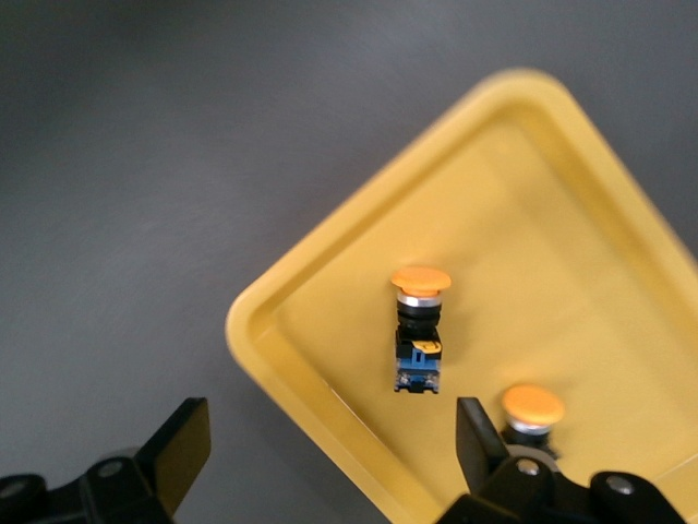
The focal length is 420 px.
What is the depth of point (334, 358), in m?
0.316
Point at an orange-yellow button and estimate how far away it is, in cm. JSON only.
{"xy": [531, 404], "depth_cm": 29.5}
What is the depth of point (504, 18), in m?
0.262
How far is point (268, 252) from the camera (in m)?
0.305
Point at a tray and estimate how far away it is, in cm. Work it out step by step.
Pixel: (570, 299)
Endpoints: (368, 496), (670, 230)
Span in pixels = √((670 − 368)² + (496 − 230)²) = 402 px
True span ≈ 27.2 cm
Distance from the camera = focal length × true span / span in pixels = 420 × 27.2 / 402 = 28.4 cm
